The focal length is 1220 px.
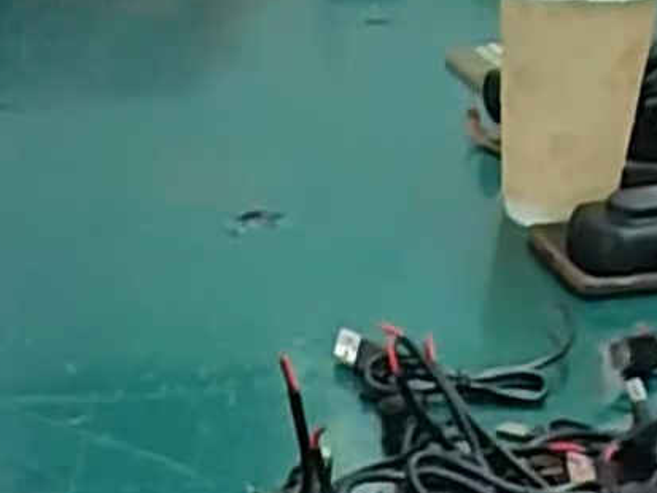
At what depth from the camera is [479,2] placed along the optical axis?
1.276 metres

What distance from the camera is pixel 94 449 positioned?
18.69 inches

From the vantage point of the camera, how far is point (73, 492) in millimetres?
448

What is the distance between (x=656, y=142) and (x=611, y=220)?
0.126 metres

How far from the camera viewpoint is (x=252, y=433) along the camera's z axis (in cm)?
48.6

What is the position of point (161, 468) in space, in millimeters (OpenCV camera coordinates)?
(-64, 85, 466)

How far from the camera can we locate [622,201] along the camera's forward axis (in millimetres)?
641

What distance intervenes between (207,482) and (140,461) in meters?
0.029

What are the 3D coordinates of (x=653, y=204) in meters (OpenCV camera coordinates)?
(0.168, -0.022, 0.638)

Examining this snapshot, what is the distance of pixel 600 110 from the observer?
0.662m

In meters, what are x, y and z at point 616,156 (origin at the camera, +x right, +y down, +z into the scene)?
(0.162, -0.051, 0.695)

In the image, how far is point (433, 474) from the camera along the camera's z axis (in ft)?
1.186

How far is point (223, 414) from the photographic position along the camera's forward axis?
500mm

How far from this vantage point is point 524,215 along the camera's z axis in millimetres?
717
